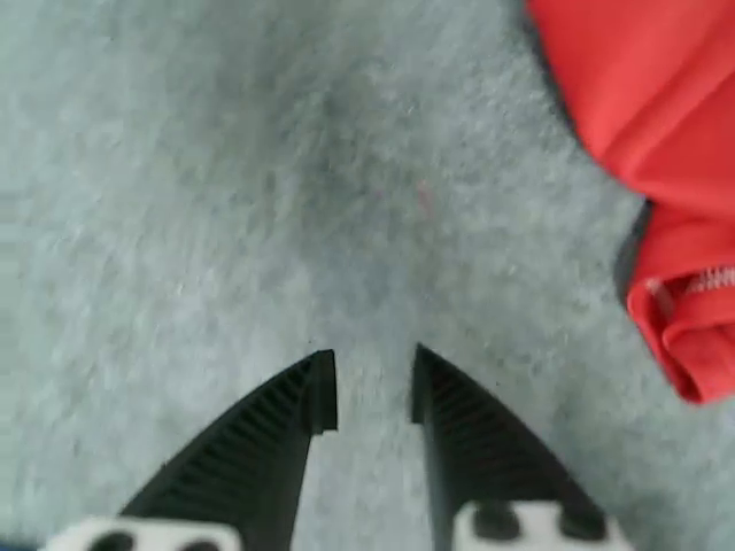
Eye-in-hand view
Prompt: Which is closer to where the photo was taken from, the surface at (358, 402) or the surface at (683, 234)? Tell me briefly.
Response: It's the surface at (683, 234).

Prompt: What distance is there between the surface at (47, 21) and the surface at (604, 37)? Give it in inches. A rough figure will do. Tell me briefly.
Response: ~9 inches

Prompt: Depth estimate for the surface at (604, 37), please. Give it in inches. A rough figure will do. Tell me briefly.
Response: It's roughly 7 inches from the lens.

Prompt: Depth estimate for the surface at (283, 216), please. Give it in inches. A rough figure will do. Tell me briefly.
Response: Around 8 inches.

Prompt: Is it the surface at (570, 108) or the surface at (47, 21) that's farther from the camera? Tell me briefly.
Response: Looks like the surface at (47, 21).

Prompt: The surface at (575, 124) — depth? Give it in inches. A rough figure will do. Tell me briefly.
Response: Around 7 inches.

